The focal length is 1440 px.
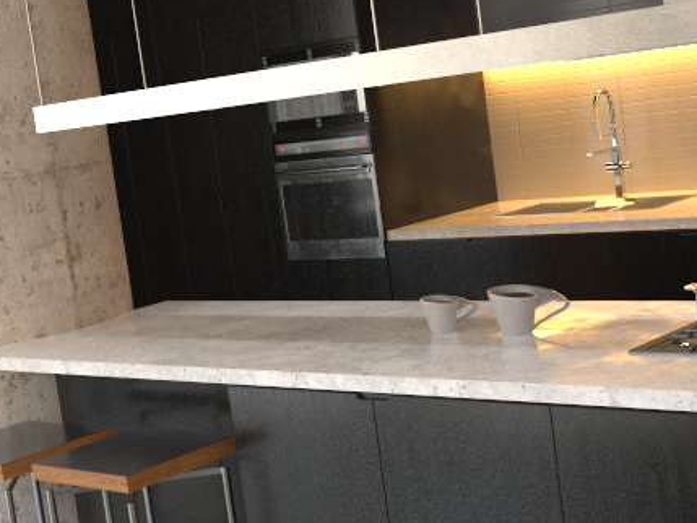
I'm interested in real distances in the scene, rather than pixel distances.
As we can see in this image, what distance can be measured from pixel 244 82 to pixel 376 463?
1.19 meters

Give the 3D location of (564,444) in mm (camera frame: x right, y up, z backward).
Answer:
(506, -432, -3488)

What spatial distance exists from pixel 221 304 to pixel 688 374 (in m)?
2.43

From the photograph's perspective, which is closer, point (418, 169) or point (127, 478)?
point (127, 478)

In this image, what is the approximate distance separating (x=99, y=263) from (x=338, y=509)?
184cm

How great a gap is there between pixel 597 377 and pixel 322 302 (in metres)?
1.85

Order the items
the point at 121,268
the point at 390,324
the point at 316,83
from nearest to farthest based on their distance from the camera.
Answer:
the point at 316,83 → the point at 390,324 → the point at 121,268

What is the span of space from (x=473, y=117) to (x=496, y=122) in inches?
5.9

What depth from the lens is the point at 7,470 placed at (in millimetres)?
4425

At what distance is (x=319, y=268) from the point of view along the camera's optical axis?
7.62 m

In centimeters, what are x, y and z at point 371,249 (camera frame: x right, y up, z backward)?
(11, 6, -736)

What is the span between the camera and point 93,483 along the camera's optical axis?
4.20 metres

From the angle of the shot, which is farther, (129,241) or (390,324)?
(129,241)

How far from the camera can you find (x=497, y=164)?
8.01 meters

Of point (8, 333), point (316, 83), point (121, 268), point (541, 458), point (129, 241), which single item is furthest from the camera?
point (129, 241)

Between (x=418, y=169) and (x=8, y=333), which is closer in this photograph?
(x=8, y=333)

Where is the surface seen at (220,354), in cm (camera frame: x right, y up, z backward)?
(-40, -29, -443)

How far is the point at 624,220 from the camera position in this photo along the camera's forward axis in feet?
21.2

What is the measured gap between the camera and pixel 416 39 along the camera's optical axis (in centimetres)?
753

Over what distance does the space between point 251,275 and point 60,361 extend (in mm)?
3287

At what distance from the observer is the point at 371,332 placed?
14.7 feet

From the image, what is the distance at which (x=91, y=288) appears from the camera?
5396 mm

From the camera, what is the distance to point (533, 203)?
7681 mm
